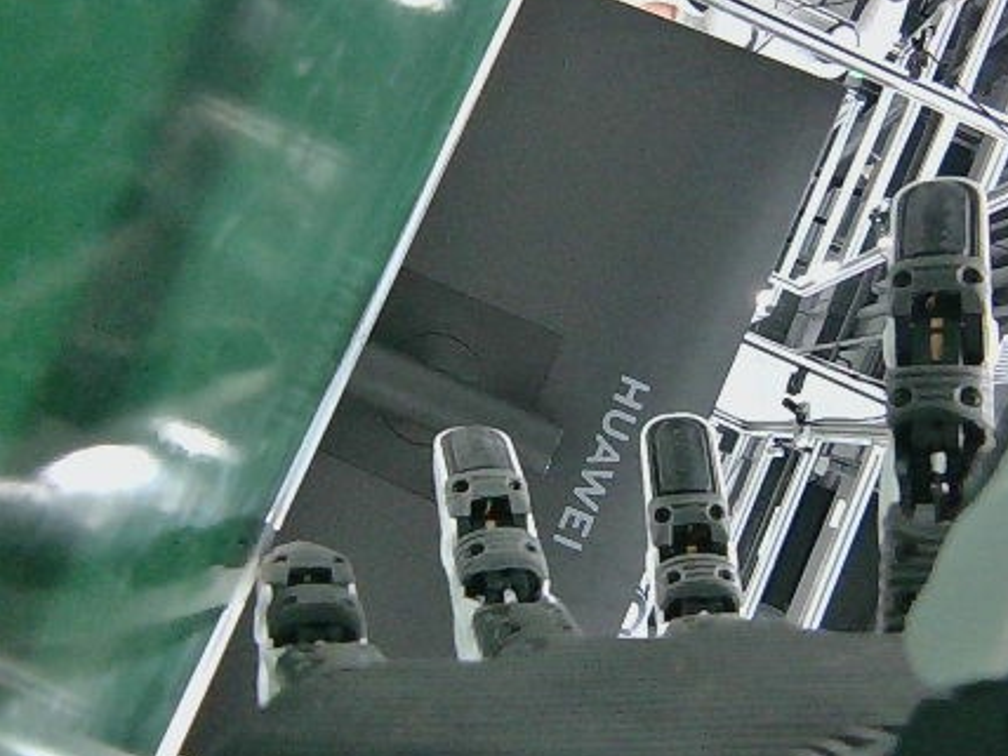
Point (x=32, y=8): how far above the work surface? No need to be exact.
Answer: 0 centimeters.
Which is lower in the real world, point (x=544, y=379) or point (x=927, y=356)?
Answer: Point (x=544, y=379).
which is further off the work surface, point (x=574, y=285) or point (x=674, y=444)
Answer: Point (x=674, y=444).
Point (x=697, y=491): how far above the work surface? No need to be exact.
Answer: 8 centimeters.
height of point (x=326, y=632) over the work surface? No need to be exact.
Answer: 2 centimeters.
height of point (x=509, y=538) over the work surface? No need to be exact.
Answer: 5 centimeters.
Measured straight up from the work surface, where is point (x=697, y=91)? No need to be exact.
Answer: 6 centimeters.
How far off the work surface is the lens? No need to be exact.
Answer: 3 centimeters.
